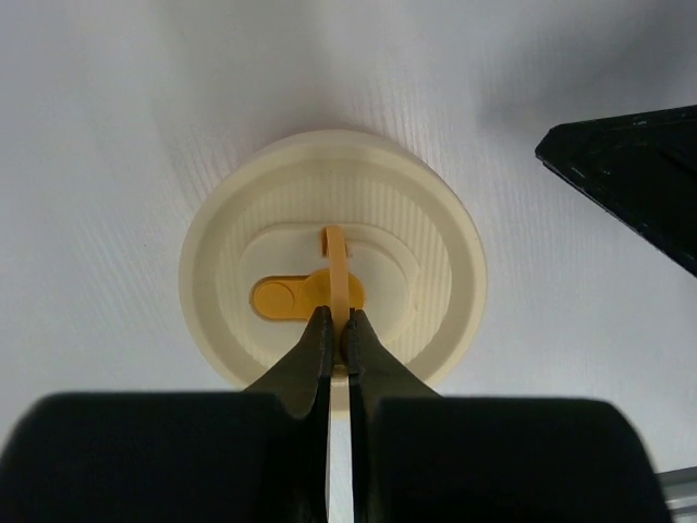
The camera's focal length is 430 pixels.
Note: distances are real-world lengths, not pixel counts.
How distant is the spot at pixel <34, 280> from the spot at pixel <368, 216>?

18.7 centimetres

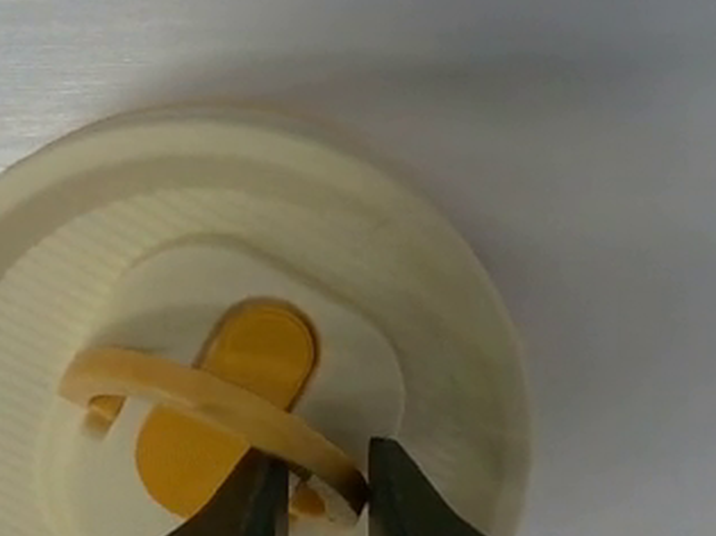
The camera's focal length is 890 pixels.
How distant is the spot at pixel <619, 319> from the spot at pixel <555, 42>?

6.9 centimetres

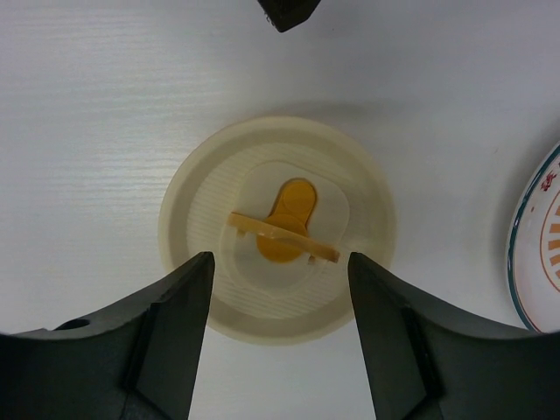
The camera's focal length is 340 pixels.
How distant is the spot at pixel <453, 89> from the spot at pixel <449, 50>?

2.4 centimetres

